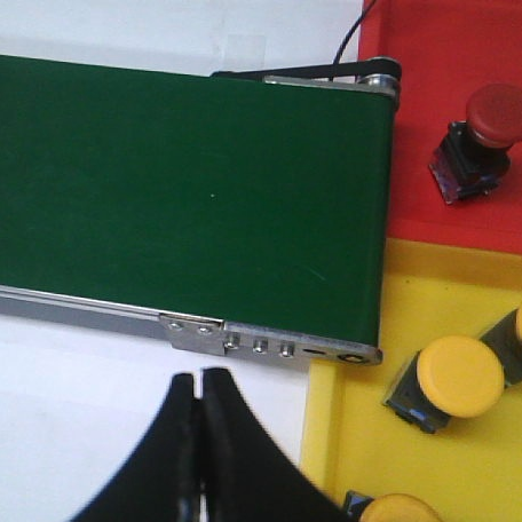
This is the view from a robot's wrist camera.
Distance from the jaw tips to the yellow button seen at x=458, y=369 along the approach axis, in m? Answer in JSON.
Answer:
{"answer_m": 0.132}
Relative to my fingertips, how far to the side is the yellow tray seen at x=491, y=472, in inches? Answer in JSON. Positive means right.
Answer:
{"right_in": 6.2}
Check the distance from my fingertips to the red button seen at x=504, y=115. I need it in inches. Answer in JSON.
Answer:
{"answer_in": 10.9}
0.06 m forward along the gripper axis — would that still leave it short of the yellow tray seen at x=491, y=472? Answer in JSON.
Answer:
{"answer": true}
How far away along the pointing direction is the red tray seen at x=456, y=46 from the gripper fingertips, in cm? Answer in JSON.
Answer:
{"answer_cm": 35.0}
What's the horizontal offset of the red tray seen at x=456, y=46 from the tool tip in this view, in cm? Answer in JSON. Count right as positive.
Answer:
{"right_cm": 18.5}
